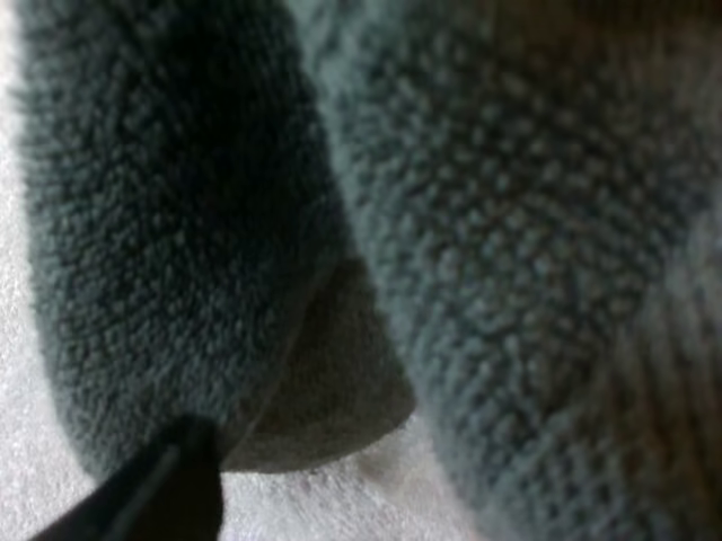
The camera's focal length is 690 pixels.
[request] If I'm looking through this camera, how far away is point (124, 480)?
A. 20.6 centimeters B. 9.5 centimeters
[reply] B.
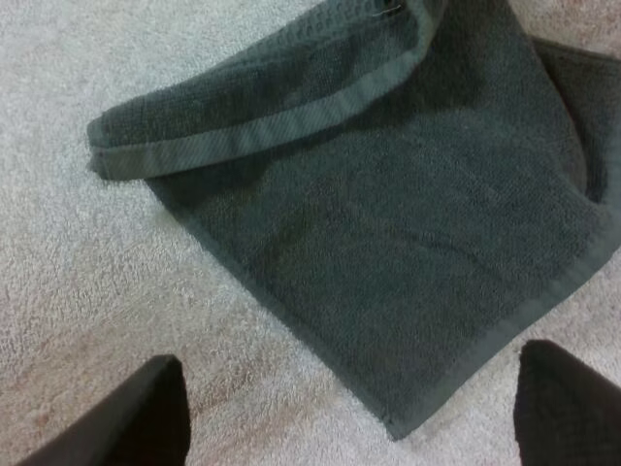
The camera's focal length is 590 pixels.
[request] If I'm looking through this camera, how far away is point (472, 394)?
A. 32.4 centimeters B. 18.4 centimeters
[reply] A.
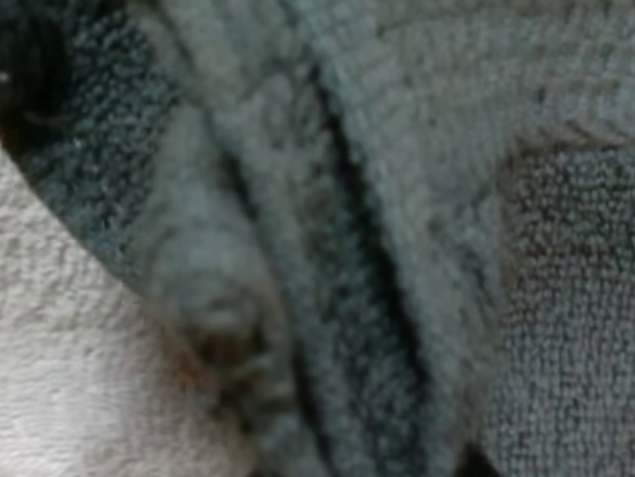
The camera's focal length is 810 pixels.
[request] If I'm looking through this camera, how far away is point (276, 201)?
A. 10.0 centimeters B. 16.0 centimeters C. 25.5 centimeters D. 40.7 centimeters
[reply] A.
